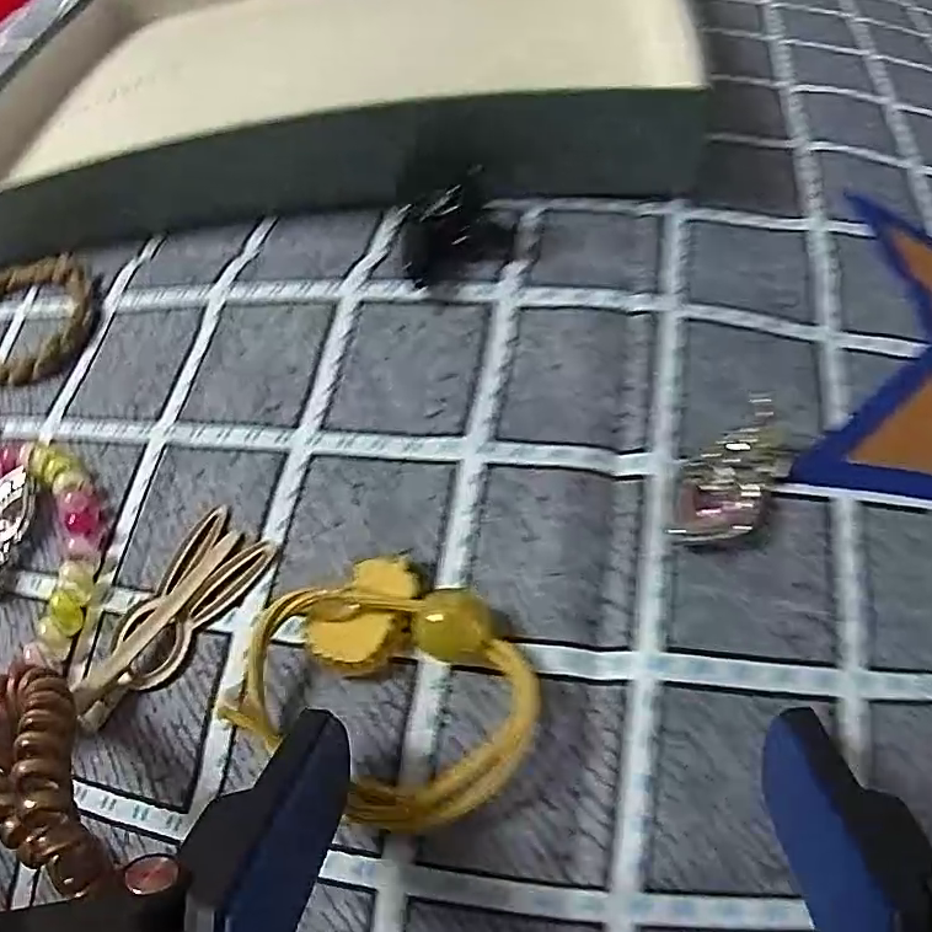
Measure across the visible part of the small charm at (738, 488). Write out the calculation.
Real size ~ 1.8 cm
Opposite edges: (704, 452), (764, 516)
Size in pixels = sqrt((764 - 704)**2 + (516 - 452)**2) = 88 px
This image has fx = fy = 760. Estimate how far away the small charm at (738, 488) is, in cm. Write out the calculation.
Distance from the camera = focal length * real size / size in pixels = 760 * 1.8 / 88 = 15.5 cm
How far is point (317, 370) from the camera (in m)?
0.168
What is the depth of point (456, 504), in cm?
15.0
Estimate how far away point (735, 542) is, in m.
0.144
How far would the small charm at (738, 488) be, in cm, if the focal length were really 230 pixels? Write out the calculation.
Distance from the camera = focal length * real size / size in pixels = 230 * 1.8 / 88 = 4.7 cm
